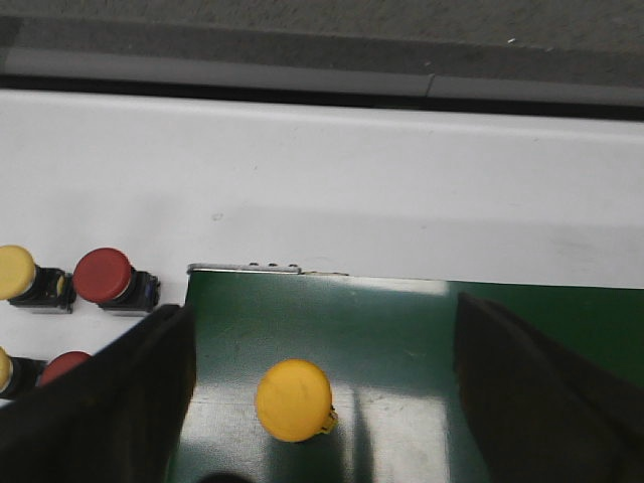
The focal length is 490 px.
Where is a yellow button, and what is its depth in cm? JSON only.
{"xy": [16, 261], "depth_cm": 33.0}
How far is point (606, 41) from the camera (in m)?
0.38
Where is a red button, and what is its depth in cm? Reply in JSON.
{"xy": [104, 272], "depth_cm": 32.9}
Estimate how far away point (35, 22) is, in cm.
38.7
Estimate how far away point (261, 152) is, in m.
0.45
